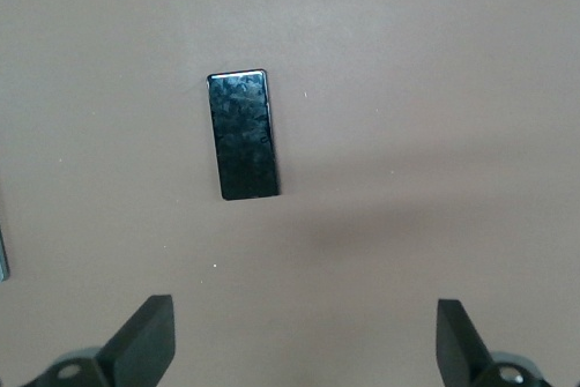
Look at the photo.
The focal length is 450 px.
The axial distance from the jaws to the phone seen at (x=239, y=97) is 39.4 cm.
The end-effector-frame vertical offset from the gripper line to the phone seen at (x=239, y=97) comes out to 7.4 cm up.
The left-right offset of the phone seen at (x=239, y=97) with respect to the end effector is 10.7 cm left.
